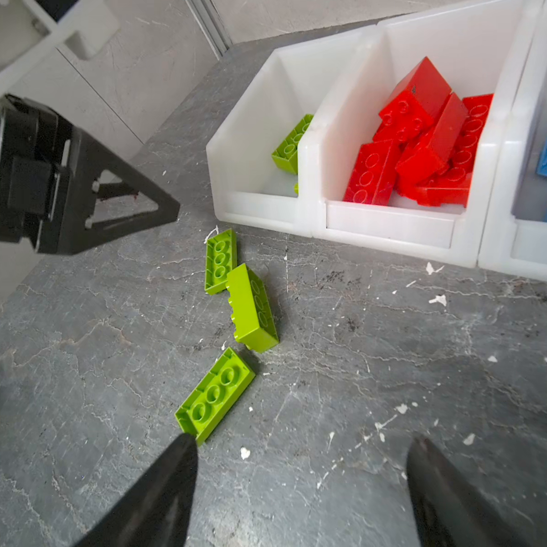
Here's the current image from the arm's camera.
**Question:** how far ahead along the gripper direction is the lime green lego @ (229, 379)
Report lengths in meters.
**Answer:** About 0.120 m.

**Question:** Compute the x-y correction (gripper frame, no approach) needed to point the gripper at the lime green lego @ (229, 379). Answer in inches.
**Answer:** Left by 2.2 in / down by 3.6 in.

